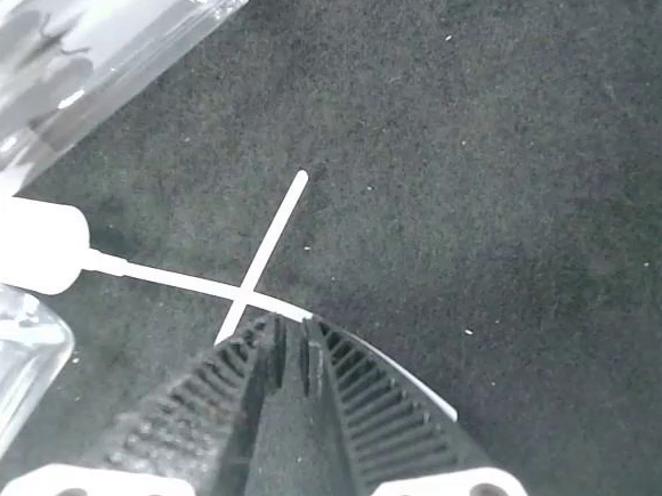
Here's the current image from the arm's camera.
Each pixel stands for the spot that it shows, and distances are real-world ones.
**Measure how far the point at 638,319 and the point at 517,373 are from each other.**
Approx. 3.5 cm.

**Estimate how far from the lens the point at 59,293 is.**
Approx. 15.0 cm.

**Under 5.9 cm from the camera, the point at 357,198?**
No.

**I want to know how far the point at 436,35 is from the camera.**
Approx. 15.0 cm.

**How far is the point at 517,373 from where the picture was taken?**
Approx. 13.9 cm.

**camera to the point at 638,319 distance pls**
Approx. 13.9 cm.

